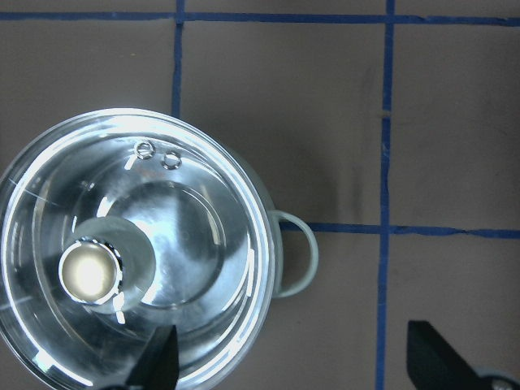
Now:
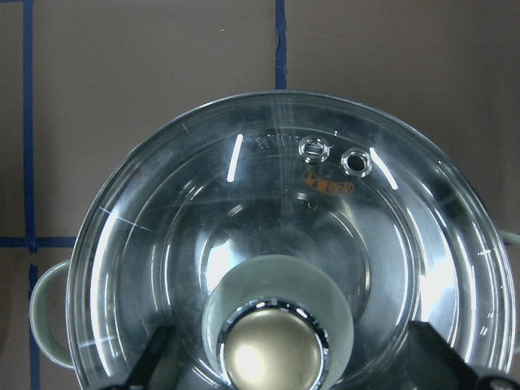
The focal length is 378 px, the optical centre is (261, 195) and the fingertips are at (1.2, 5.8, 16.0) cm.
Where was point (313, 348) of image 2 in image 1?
[114, 271]
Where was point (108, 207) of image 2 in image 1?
[15, 180]
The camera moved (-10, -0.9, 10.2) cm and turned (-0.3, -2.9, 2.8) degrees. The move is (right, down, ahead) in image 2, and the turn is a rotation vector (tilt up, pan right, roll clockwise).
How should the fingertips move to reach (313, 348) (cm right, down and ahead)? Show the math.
Same point in image 1: (114, 271)
Lens distortion: small
Corrected for the turn = (114, 271) rotated by (0.3, 2.9, -2.8) degrees = (139, 274)
Parallax in x = 139 - 313 = -174 px
Pixels from centre = 139 - 261 = -122 px
Depth = (focal length · move right - pixels from centre · move ahead) / parallax = (378 · (-10) - (-122) · 10.2) / (-174) = (-3780 - (-1244.4)) / (-174) = -2535.6 / (-174) = 14.6 cm
Right of the camera = (x - centre x) · depth / focal length = (313 - 261) · 14.6 / 378 = 2.0 cm
Down from the camera = (y - centre y) · depth / focal length = (348 - 195) · 14.6 / 378 = 5.9 cm
From the fingertips = (right, down, depth) - fingertips = (2.0, 5.9, 14.6) - (1.2, 5.8, 16.0) = (0.8, 0.1, -1.4) cm
Is that point where the fingertips would close? yes
